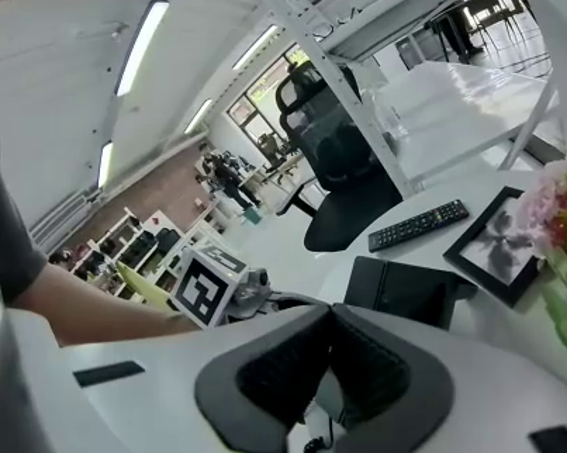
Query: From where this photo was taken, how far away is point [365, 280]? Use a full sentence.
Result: The camera depth at point [365, 280] is 217 mm.
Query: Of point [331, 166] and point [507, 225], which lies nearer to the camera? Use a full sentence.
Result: Depth-wise, of point [331, 166] and point [507, 225], the nearer is point [507, 225].
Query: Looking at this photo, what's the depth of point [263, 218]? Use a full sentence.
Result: In this image, the depth of point [263, 218] is roughly 3927 mm.
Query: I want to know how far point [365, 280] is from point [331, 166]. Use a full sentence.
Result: Going straight from point [365, 280] to point [331, 166] covers 1071 mm.
